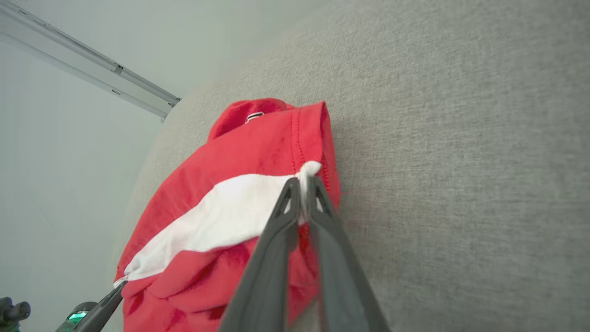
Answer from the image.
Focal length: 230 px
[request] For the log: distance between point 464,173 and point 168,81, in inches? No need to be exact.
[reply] 47 in
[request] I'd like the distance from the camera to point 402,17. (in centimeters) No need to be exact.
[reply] 17 cm
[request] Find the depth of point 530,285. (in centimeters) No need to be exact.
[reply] 8 cm
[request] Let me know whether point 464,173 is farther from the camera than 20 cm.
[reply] No
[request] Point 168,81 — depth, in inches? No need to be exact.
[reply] 40 in
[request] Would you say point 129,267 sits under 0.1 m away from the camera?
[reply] No
